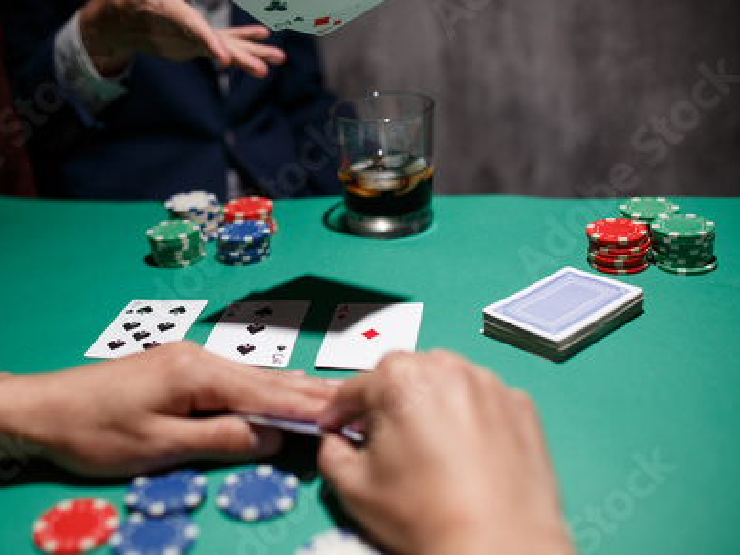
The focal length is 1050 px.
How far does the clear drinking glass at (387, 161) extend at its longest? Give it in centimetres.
about 10.6 centimetres
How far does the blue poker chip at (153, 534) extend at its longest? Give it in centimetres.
about 3.9 centimetres
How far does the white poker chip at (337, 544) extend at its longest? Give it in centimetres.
about 3.6 centimetres
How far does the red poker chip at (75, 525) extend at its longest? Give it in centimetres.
about 4.0 centimetres
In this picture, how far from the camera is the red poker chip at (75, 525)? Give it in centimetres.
about 47.2 centimetres
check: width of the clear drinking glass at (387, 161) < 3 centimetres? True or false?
false
